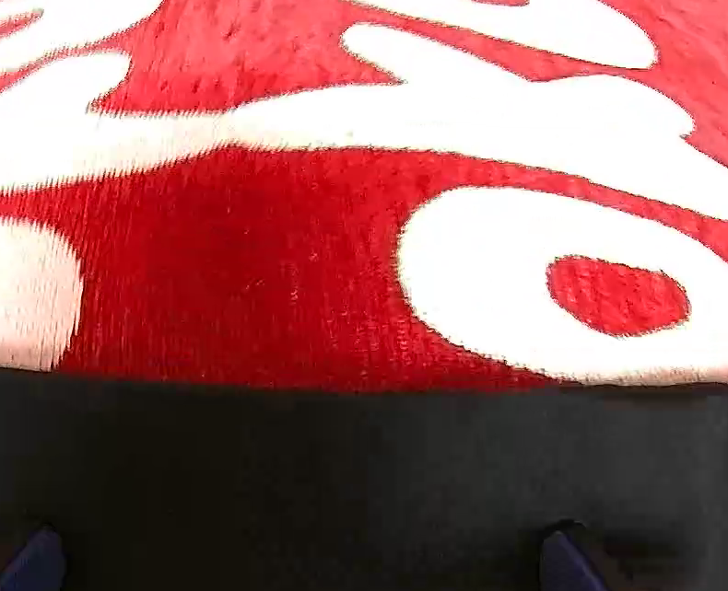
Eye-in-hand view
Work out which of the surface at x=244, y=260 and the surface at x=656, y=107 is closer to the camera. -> The surface at x=244, y=260.
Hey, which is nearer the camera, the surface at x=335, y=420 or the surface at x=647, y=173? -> The surface at x=335, y=420.
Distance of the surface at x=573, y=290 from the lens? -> Approx. 144 mm.
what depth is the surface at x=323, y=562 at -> Approx. 97 mm.
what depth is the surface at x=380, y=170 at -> Approx. 155 mm.
